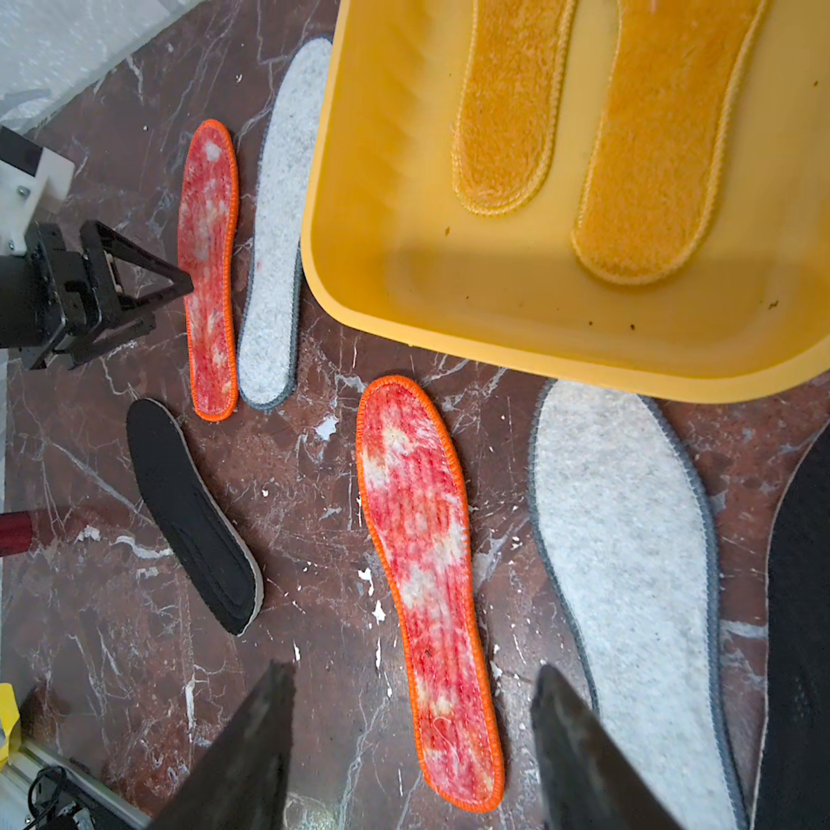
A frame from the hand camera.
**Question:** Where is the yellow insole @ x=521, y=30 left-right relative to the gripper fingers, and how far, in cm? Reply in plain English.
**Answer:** Lining my fingers up with the yellow insole @ x=521, y=30 takes a sideways move of 6.1 cm right.

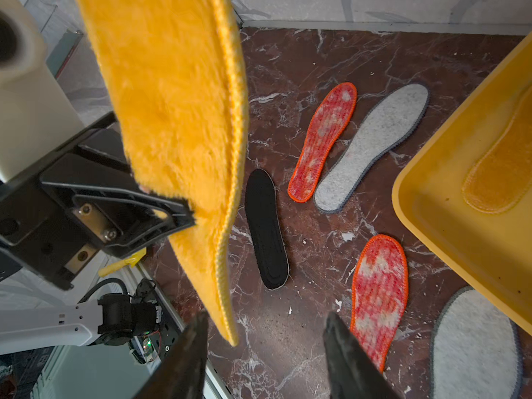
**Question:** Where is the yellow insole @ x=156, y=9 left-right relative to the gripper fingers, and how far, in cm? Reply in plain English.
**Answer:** Lining my fingers up with the yellow insole @ x=156, y=9 takes a sideways move of 3.3 cm left.

